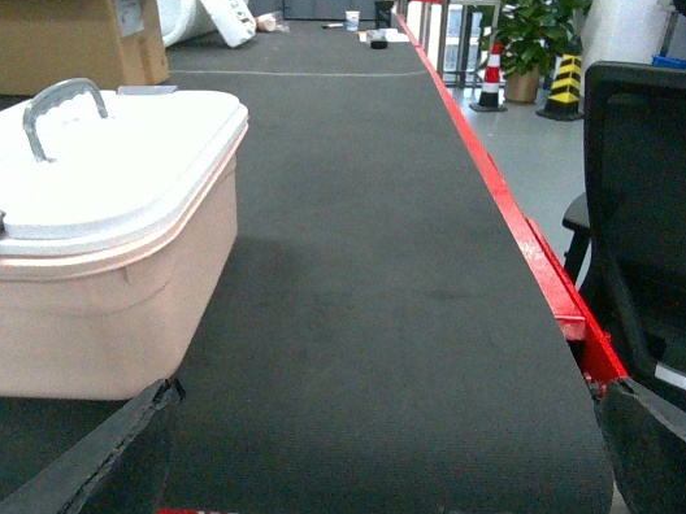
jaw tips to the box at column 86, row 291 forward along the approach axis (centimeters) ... 18.2
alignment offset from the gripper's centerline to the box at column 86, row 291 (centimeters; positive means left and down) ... (+16.2, +9.2)
